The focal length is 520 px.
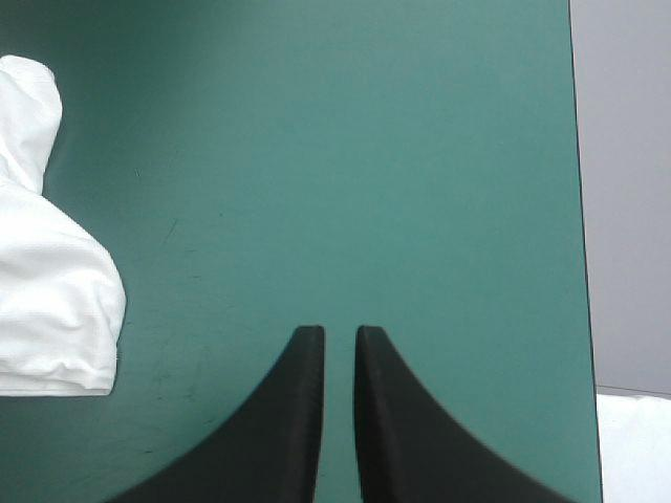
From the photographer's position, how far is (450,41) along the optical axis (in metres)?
0.538

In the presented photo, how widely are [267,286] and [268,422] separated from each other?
33.6 centimetres

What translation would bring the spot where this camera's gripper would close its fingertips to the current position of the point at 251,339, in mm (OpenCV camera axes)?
(-65, 53, 273)

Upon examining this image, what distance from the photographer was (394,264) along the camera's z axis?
441mm

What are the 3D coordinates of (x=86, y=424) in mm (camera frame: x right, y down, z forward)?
(-167, 134, 353)

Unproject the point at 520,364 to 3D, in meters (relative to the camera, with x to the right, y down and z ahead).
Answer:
(0.155, 0.114, 0.434)

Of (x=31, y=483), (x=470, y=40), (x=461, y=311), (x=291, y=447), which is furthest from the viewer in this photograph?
(x=470, y=40)

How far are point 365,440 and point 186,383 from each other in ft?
0.998

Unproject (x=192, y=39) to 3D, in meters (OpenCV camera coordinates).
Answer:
(-0.129, -0.171, 0.474)

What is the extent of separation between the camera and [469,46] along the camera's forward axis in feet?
1.775

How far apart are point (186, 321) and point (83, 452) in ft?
0.346

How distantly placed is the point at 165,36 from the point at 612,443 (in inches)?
21.39

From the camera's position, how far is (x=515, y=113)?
1.723 ft

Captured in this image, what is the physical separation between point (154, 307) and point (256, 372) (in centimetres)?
9.0

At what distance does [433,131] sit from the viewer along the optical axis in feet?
1.628

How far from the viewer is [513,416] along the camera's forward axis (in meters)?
0.417

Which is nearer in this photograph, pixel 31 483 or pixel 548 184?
pixel 31 483

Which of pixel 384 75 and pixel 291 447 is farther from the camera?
pixel 384 75

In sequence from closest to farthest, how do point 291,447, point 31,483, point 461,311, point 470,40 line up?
point 291,447 → point 31,483 → point 461,311 → point 470,40

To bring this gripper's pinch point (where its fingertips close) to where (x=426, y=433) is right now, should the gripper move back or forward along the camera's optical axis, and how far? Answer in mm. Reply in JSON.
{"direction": "back", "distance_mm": 46}

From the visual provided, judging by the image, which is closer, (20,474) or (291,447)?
(291,447)

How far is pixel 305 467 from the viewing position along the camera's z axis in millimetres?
74

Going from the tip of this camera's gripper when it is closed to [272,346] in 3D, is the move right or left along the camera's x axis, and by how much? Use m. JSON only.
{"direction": "left", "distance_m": 0.049}

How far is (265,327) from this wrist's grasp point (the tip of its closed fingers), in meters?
0.287

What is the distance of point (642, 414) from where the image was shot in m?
0.496

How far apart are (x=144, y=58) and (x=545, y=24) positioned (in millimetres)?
423

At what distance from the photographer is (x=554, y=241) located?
483 mm
